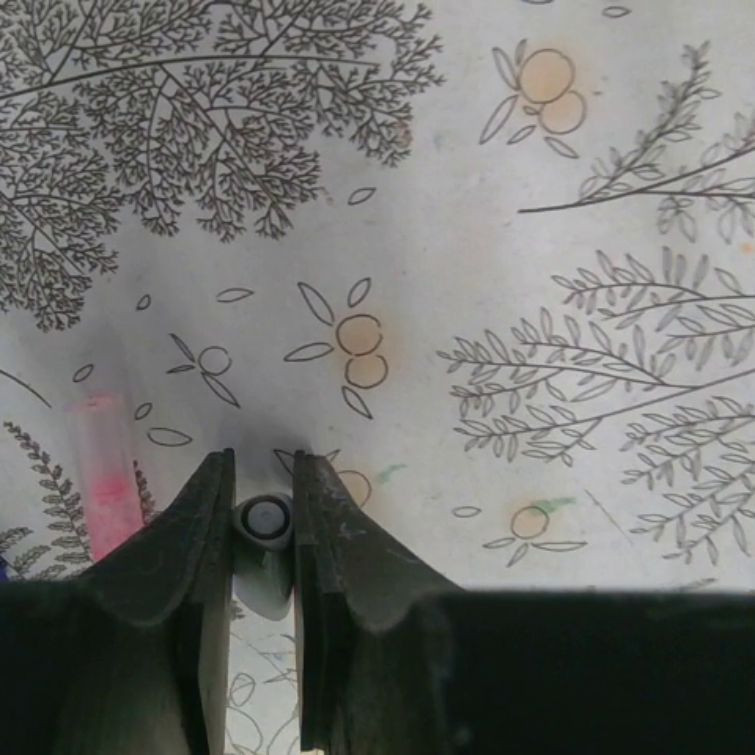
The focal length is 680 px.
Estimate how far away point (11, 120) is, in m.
0.136
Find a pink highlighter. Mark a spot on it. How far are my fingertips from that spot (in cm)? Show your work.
Where the fingertips would meet: at (273, 470), depth ≈ 14.9 cm
Pink highlighter: at (110, 502), depth ≈ 14.7 cm
Ahead = object depth − fingertip depth = 14.7 − 14.9 = -0.2 cm
Right of the fingertips ≈ -3.5 cm
Down from the fingertips ≈ 0.7 cm
Straight-line distance = √(ahead² + right² + down²) = √((-0.2)² + (-3.5)² + 0.7²) = 3.6 cm
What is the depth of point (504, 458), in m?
0.150
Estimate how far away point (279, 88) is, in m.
0.132
